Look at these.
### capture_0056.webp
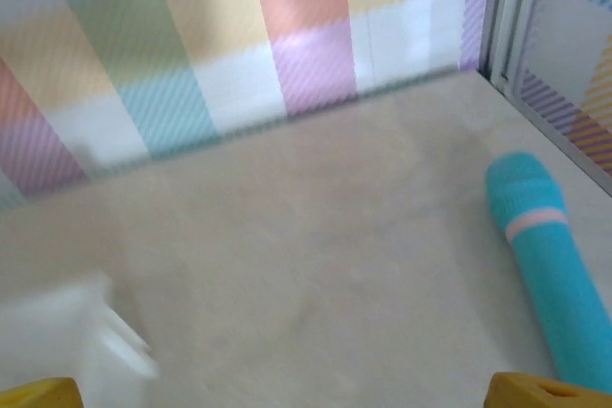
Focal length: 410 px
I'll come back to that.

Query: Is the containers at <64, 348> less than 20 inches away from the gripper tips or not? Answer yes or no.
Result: Yes
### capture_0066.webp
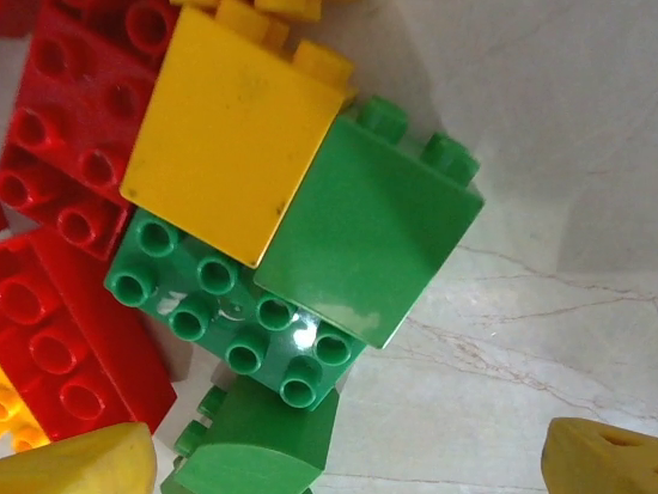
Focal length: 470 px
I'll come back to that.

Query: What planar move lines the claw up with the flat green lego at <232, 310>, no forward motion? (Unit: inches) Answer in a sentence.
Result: To aim the arm at the flat green lego at <232, 310>, jog it 1.1 inches left and 0.5 inches up.
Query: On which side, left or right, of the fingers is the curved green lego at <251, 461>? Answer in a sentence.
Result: With respect to the fingers, the curved green lego at <251, 461> is located on the left.
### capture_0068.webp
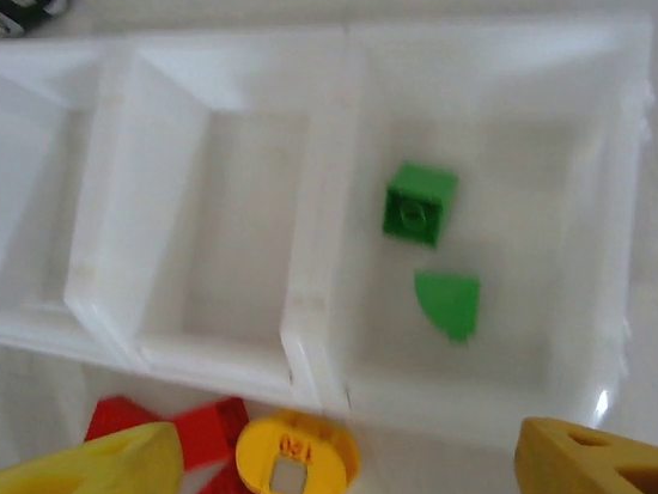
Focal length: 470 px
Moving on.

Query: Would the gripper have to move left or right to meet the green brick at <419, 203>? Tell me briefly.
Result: The green brick at <419, 203> lies to the gripper's right.
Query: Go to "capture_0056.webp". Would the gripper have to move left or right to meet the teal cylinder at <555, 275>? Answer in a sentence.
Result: The side of the gripper that the teal cylinder at <555, 275> is on is the right.
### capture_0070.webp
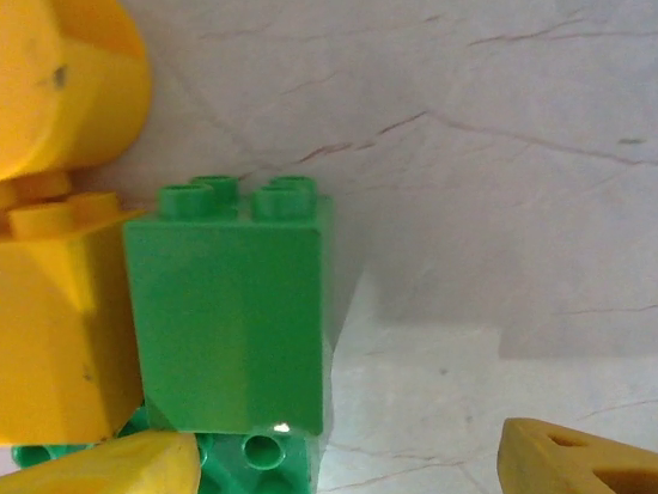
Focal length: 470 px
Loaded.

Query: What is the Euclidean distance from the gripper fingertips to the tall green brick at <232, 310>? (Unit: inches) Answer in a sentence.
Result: The distance from the fingertips to the tall green brick at <232, 310> is 1.5 inches.
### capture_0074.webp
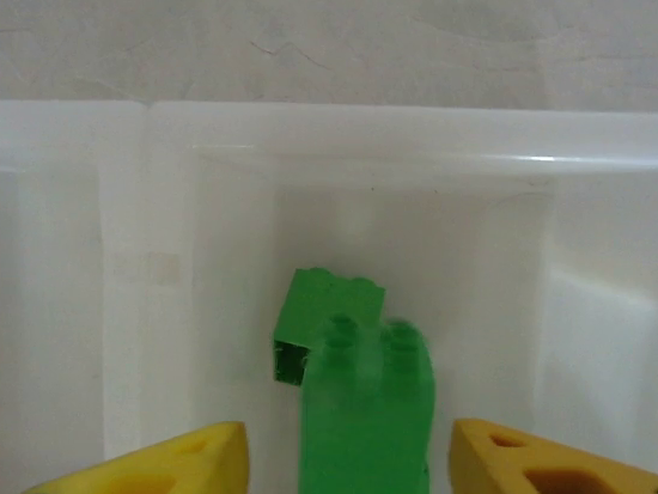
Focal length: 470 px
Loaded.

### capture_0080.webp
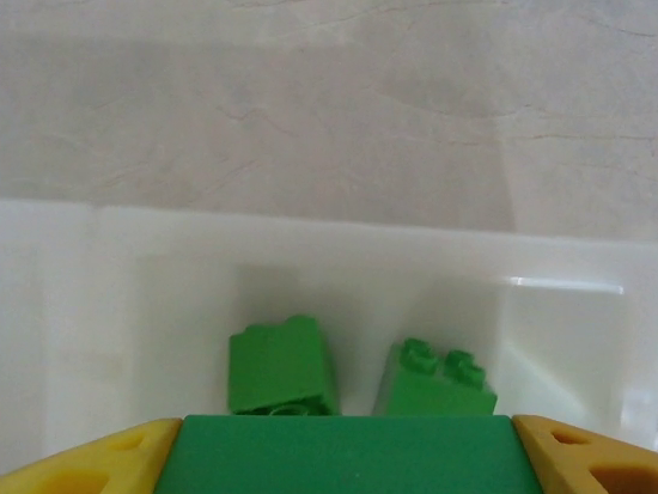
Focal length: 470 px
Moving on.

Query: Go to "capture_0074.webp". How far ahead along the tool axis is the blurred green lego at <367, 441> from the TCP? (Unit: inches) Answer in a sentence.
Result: The remaining forward travel before the fingers are even with the blurred green lego at <367, 441> is 0.6 inches.
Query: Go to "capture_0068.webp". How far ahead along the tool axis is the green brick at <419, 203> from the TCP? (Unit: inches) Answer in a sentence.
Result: The remaining forward travel before the fingers are even with the green brick at <419, 203> is 6.6 inches.
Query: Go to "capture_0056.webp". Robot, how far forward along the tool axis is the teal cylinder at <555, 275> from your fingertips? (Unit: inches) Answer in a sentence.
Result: The forward offset of the teal cylinder at <555, 275> from the gripper's fingertips along the tool axis is 5.8 inches.
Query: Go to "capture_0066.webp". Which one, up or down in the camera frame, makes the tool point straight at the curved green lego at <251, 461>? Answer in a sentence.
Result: In the camera picture, the jaws need to travel toward the curved green lego at <251, 461> by going down.
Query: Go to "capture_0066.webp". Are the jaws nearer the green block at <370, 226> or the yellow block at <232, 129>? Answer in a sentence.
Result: When the green block at <370, 226> and the yellow block at <232, 129> are compared by distance to the fingertips, the closer is the green block.
